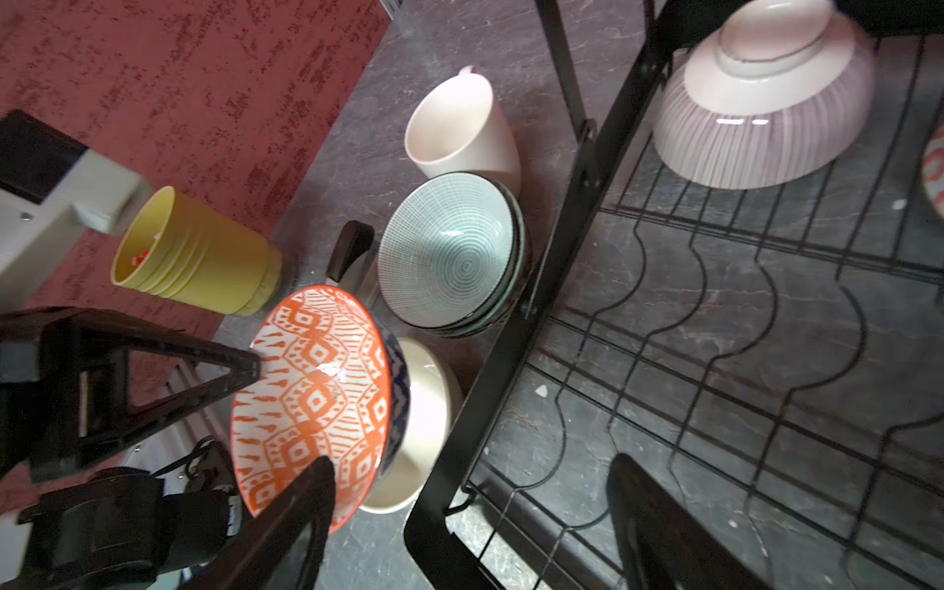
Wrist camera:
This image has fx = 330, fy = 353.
Going 68 millimeters along the direction the fingers point: short of the pink-striped bowl at (761, 117) still?
Answer:
yes
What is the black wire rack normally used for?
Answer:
Holding and drying dishes
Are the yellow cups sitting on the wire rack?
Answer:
No, the yellow cups are off to the side of the rack.
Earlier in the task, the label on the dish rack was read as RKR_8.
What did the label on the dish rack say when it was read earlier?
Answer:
RKR_8
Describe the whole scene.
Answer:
A black wire dish rack stands on a grey marbled surface, with an upside-down bowl on it. Beside the rack are several bowls, a white mug and a stack of yellow cups, and an orange-and-white patterned bowl is next to a black gripper. A reddish textured surface is visible in the background.
